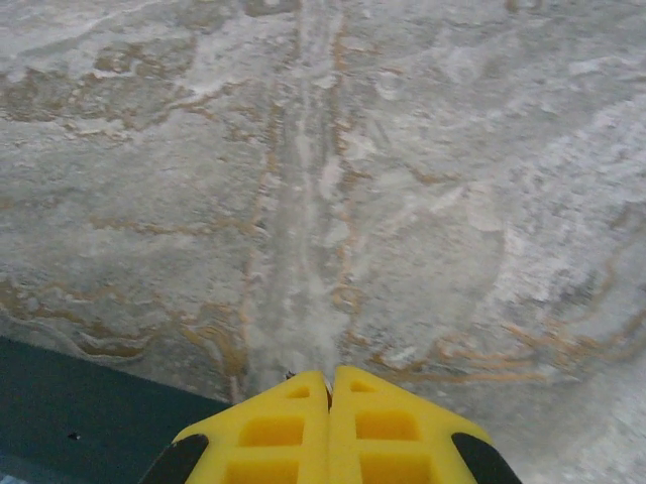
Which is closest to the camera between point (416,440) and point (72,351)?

Point (416,440).

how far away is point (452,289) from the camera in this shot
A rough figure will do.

140mm.

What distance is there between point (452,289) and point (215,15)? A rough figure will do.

156mm.

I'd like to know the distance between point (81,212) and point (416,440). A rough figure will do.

166mm.

